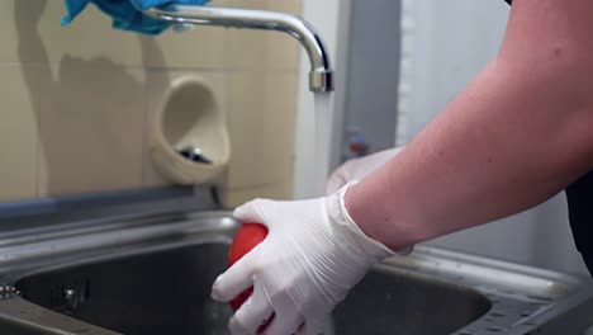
What gripper opening do I need for the metal pipe at [259, 23]? Answer in a sentence.
To grasp the metal pipe at [259, 23], the gripper must open about 2 cm.
Tell me the distance from the camera to the metal pipe at [259, 23]. Tell me briefly.
The depth of the metal pipe at [259, 23] is 126 cm.
i wonder if the white ceramic wall fixture at [189, 131] is wider than 16 cm
True or false?
False
Say the depth of the white ceramic wall fixture at [189, 131]. Answer in a sentence.
Measured from the camera, the white ceramic wall fixture at [189, 131] is 151 cm away.
Next, the distance between the white ceramic wall fixture at [189, 131] and the metal pipe at [259, 23]. Answer in a sentence.
The straight-line distance between the white ceramic wall fixture at [189, 131] and the metal pipe at [259, 23] is 29 cm.
